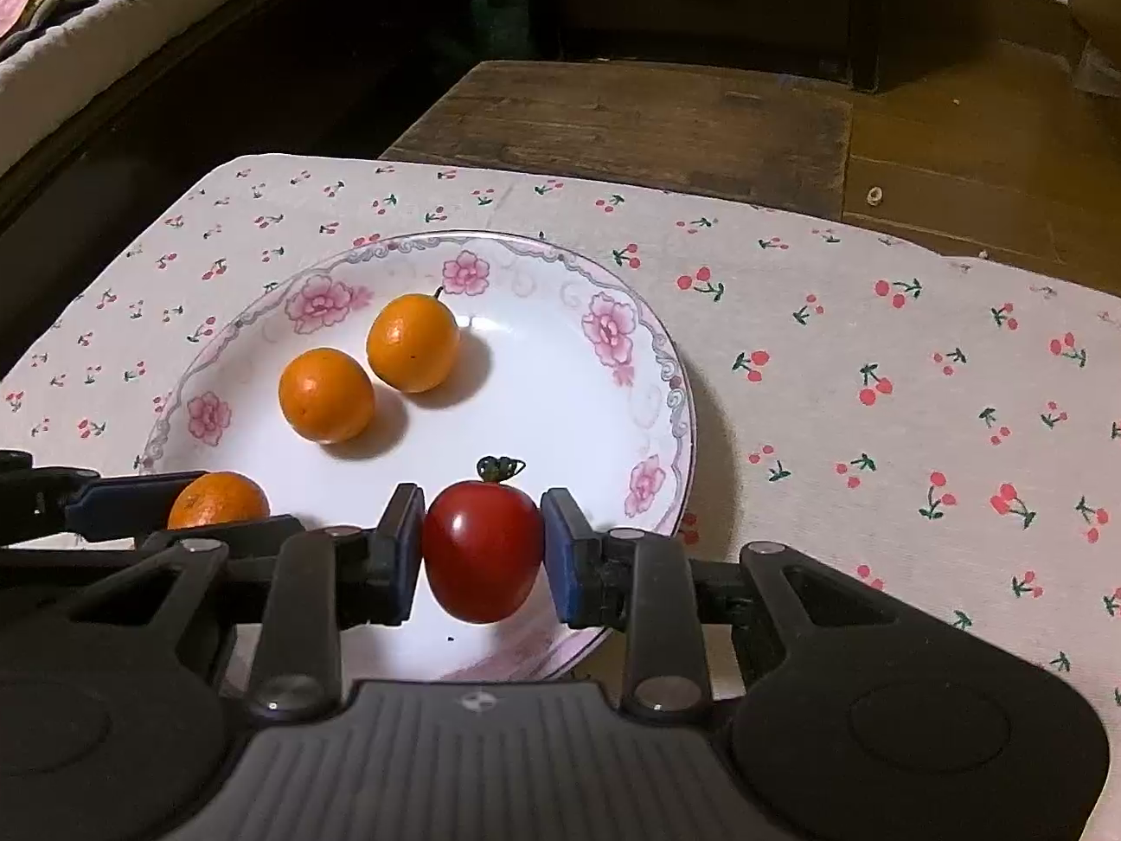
Which way, right or left, should the robot turn its wrist to bring the cherry-print cloth at pixel <939, 428> to the middle of the picture?
A) left B) right
B) right
Would turning the camera to the right make the cherry-print cloth at pixel <939, 428> drift toward the edge of the frame?
A) yes B) no
B) no
